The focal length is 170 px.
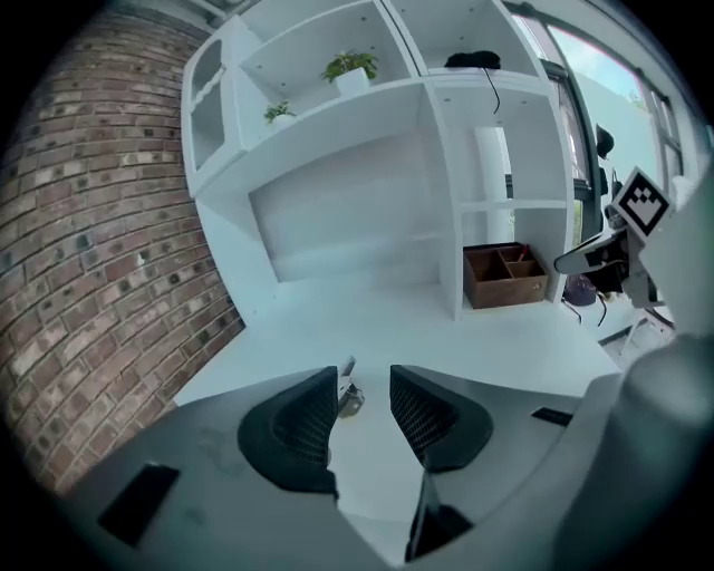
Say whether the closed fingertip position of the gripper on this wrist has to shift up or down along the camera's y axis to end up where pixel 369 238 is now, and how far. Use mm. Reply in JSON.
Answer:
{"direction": "up", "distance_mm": 238}

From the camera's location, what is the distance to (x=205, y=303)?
510 mm

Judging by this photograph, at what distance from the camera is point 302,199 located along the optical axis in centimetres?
63.0

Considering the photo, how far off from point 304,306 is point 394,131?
25.56 inches

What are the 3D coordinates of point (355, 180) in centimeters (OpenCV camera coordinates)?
(-2.0, -39.0, 56.6)

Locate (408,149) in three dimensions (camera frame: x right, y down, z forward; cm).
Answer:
(16.8, -47.1, 48.3)

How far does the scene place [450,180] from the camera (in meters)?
0.25

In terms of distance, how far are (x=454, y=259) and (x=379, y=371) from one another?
0.862ft

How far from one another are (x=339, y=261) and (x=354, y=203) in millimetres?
246

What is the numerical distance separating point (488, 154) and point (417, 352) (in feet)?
2.23

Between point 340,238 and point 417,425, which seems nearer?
point 417,425

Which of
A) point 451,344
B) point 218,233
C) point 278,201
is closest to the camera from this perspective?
point 451,344

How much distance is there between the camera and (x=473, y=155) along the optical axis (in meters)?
0.43

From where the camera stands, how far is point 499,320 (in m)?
0.31

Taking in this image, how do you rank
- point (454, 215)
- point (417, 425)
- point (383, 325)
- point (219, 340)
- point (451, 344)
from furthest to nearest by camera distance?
1. point (219, 340)
2. point (383, 325)
3. point (451, 344)
4. point (454, 215)
5. point (417, 425)

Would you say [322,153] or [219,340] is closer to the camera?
[322,153]

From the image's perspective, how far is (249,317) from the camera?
0.57 meters

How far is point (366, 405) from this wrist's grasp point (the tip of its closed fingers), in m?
0.18

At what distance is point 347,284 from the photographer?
0.64 meters

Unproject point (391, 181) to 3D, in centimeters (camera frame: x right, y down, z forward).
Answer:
(10.9, -37.3, 54.4)

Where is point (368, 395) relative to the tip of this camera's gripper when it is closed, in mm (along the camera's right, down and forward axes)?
(5, 129, 140)

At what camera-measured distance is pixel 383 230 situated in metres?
0.63

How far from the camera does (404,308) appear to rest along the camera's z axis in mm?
458

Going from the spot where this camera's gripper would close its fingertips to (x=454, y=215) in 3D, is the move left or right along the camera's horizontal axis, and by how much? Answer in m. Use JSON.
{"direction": "right", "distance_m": 0.162}

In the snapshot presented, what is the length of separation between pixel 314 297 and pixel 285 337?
0.772 ft

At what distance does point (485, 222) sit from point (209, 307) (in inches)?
43.24

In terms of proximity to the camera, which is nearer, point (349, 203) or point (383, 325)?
point (383, 325)
